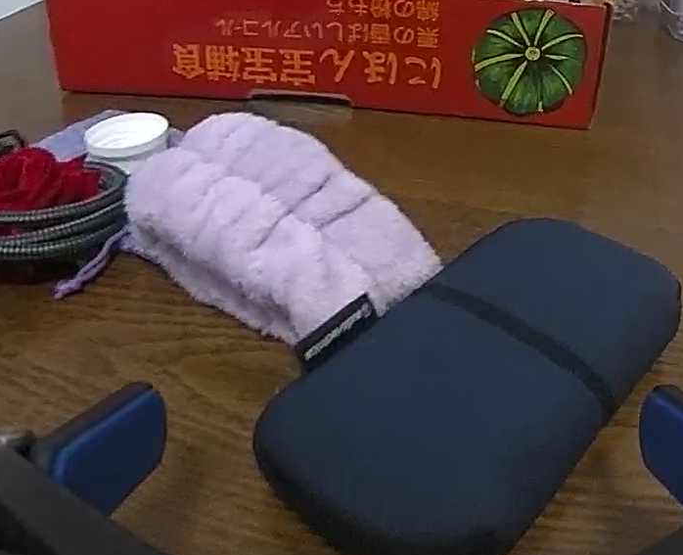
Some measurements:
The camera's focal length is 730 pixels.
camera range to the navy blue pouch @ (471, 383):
0.18 m
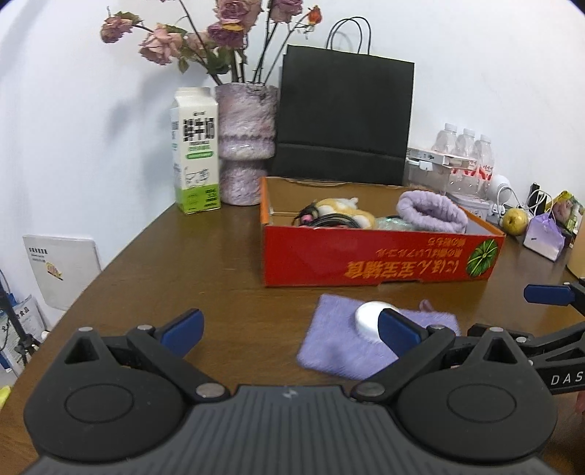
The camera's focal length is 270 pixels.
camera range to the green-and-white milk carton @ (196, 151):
0.44 m
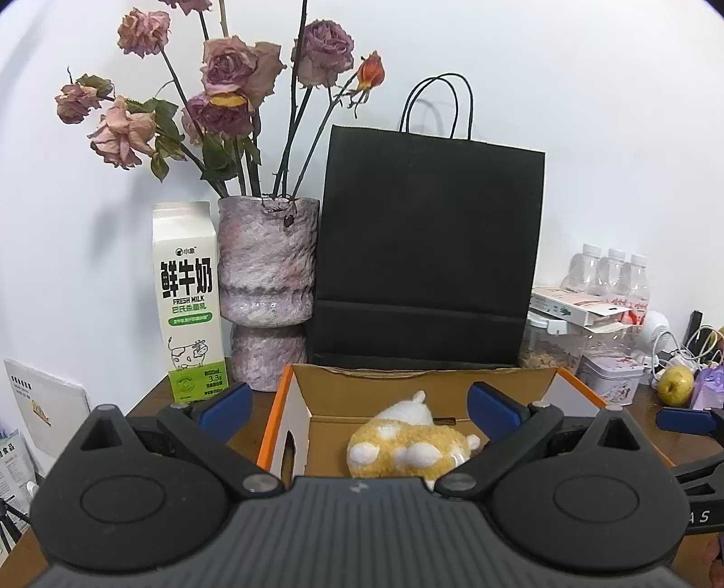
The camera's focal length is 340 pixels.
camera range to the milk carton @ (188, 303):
0.34 m
